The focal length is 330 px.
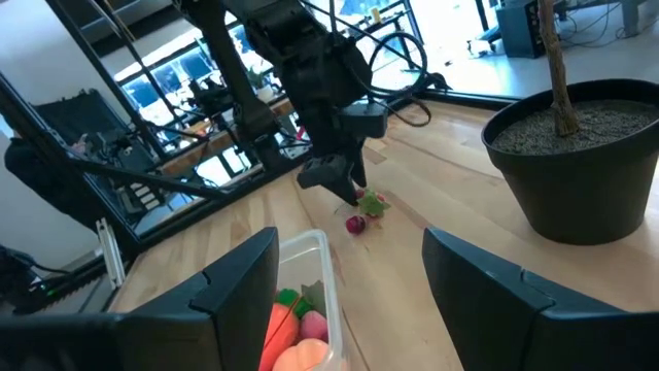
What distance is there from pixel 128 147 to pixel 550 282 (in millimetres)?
2303

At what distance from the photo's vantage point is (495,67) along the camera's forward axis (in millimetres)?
3172

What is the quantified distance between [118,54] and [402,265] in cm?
369.6

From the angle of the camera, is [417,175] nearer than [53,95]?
Yes

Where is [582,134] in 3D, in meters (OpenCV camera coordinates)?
(0.191, -0.039, 0.250)

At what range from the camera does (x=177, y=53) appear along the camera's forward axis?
3.147 m

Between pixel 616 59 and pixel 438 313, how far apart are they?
2959 mm

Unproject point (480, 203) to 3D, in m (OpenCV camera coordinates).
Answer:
(0.167, 0.019, 0.367)

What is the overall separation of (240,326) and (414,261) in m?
0.291

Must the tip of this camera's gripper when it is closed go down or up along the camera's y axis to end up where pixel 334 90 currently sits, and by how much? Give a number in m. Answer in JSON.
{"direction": "up", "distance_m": 0.123}

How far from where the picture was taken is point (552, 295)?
0.064 m

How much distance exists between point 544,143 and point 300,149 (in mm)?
566

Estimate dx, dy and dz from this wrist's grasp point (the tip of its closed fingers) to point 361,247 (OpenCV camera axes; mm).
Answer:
(29, 54, 285)

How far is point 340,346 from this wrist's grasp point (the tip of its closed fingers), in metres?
0.144

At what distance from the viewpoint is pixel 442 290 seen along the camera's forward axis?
9.4 centimetres

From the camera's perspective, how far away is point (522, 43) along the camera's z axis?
3.059 m

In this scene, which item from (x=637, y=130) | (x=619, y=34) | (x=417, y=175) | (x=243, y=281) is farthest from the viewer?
(x=619, y=34)

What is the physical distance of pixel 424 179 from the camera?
0.463 meters

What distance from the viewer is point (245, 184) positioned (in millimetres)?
746

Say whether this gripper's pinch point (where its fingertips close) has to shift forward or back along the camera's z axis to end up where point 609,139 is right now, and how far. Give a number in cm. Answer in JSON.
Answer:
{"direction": "forward", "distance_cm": 12.2}

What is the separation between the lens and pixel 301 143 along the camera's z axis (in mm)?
779

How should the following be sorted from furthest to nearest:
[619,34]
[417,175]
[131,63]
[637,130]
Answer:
[131,63]
[619,34]
[417,175]
[637,130]

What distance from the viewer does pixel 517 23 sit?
9.941 feet

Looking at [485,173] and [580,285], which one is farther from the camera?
[485,173]

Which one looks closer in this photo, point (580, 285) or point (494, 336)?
point (494, 336)

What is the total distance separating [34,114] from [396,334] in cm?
70.8

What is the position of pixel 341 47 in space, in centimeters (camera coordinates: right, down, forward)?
(1.4, -14.3, 34.9)
